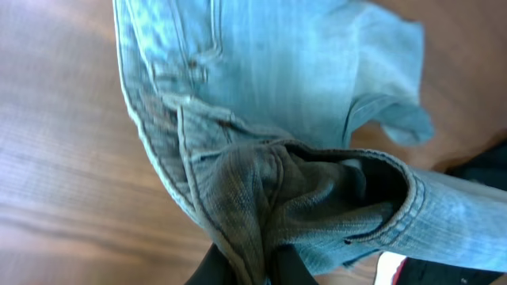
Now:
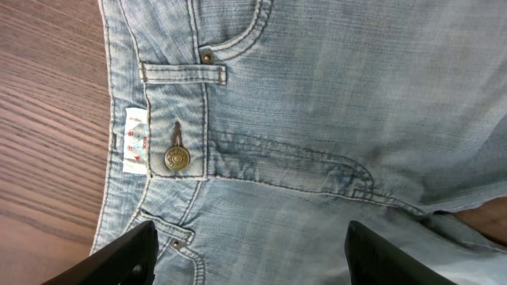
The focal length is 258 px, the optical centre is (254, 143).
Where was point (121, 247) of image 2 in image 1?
on the gripper
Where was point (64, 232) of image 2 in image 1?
[49, 229]
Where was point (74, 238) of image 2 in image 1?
[56, 233]
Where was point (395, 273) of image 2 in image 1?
on the gripper
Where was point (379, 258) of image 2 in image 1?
on the gripper
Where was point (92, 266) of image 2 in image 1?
on the gripper
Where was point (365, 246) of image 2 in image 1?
on the gripper
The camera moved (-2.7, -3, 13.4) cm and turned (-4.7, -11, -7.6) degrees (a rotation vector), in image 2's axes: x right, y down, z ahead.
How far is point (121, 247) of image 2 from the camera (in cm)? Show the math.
Same point in image 1: it moves with the camera, so can't triangulate
Depth ≈ 7.5 cm
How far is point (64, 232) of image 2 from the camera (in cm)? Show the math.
Same point in image 1: (49, 229)
Lens distortion: small
Without the rotation = (49, 229) rotated by (4.7, 11, 7.6) degrees = (116, 177)
Shift in y = 177 − 232 = -55 px
Pixels from centre = 177 − 143 = 34 px
Depth = (focal length × move down − pixels from centre × move ahead) / shift = (258 × (-3) − 34 × 13.4) / (-55) = (-774 − 455.6) / (-55) = -1229.6 / (-55) = 22.4 cm
